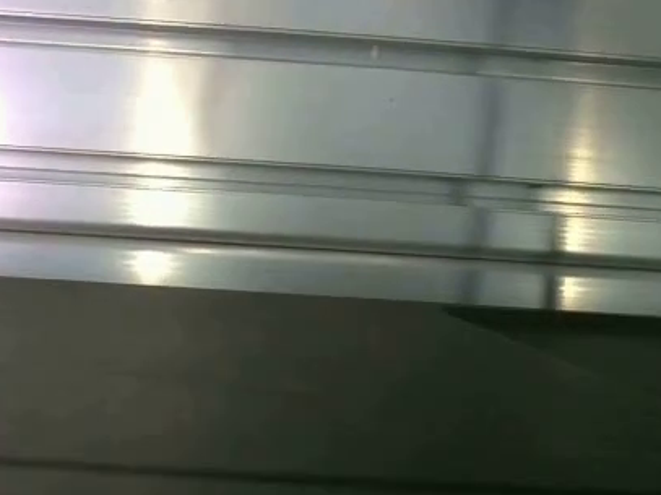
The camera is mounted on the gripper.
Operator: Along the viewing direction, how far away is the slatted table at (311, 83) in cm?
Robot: 20.2 cm, roughly.
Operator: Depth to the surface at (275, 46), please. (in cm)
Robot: Approximately 20.2 cm.
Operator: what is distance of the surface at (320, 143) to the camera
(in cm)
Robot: About 20.3 cm.
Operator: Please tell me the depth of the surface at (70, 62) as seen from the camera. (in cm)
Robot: 20.1 cm from the camera.
